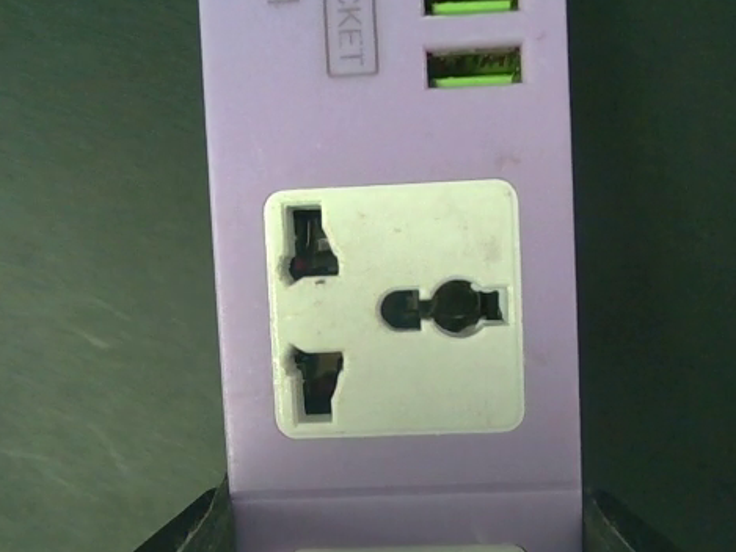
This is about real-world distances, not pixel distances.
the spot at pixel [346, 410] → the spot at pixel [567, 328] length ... 3.1 cm
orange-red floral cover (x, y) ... Not in view
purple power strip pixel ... [389, 87]
